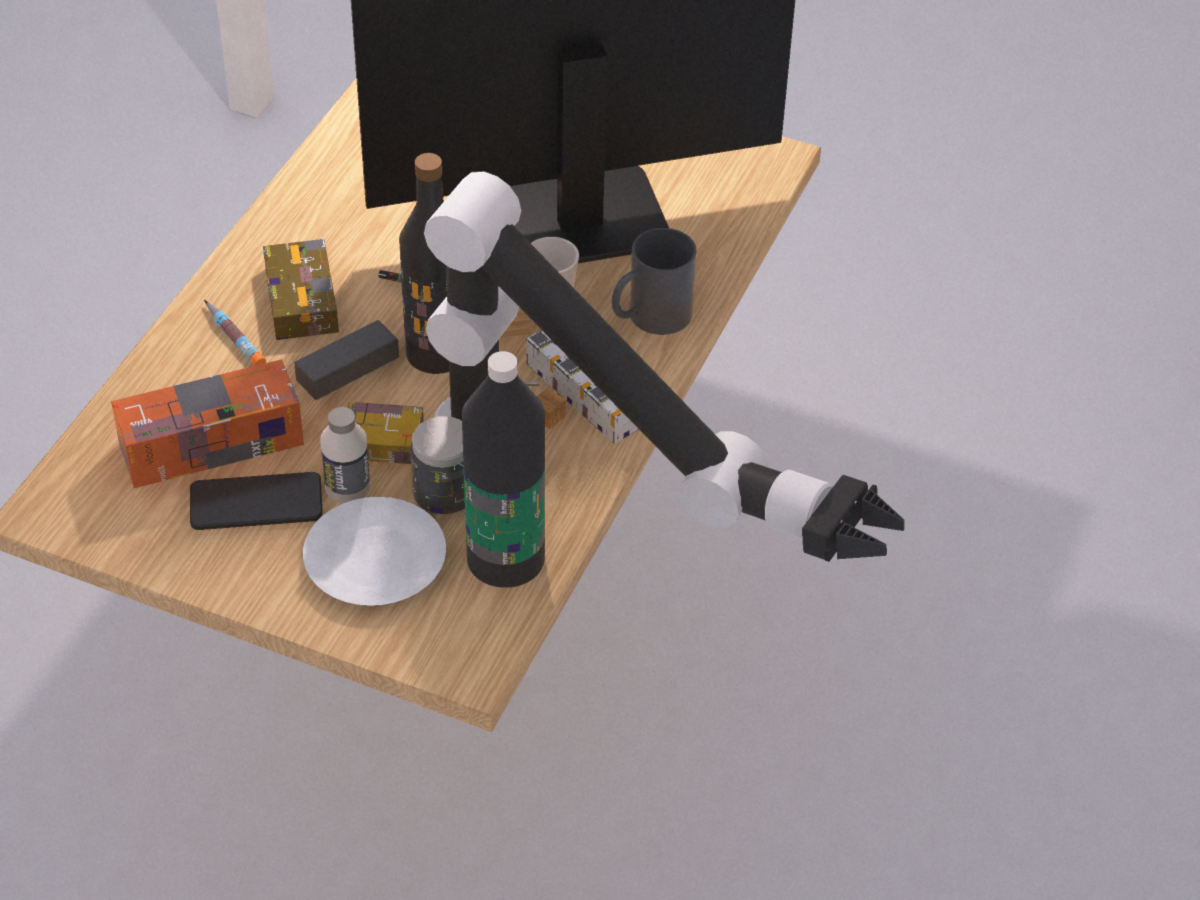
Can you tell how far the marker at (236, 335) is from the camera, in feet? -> 9.2ft
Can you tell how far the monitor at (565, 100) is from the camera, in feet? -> 9.2ft
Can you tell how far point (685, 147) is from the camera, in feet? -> 9.7ft
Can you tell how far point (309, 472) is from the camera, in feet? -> 8.8ft
